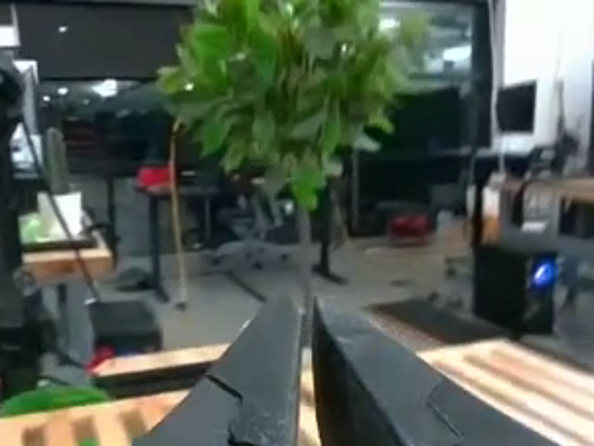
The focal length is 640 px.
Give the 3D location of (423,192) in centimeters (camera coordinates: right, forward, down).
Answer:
(118.5, 623.8, -29.1)

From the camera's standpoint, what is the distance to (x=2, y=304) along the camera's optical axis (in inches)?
27.60

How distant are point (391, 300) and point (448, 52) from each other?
2479 mm

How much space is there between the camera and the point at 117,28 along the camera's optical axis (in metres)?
4.681

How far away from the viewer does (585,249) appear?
3.799m

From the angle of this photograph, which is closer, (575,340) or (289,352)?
(289,352)

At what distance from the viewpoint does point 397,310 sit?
14.955 ft

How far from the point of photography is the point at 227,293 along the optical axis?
16.372ft

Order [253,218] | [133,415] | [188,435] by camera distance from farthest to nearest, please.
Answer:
[253,218] → [133,415] → [188,435]

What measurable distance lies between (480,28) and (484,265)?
258.8 cm

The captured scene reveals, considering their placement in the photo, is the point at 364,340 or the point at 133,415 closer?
the point at 364,340

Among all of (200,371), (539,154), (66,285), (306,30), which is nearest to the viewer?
(306,30)

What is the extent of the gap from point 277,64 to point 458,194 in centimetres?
588.1

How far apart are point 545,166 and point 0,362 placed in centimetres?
439.1

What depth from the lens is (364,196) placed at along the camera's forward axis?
6.276 meters

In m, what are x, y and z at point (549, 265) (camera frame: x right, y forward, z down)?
(1.524, 4.017, 0.258)

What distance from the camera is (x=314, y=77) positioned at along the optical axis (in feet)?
1.739

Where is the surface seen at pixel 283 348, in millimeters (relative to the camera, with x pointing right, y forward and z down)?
(-2, 84, 16)

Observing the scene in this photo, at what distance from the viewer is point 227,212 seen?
5917mm

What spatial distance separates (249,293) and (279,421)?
4.963 meters

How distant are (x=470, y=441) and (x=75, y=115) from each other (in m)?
4.946

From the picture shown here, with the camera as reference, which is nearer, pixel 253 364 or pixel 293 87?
pixel 253 364

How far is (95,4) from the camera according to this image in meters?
4.588
